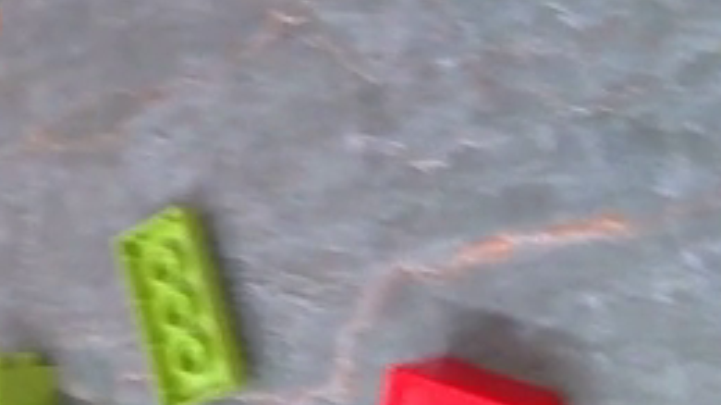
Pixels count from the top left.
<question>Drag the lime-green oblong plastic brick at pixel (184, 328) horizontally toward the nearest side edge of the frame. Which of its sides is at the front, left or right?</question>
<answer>Left</answer>
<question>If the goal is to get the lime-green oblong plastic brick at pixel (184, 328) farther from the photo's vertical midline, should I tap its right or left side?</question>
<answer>Right</answer>
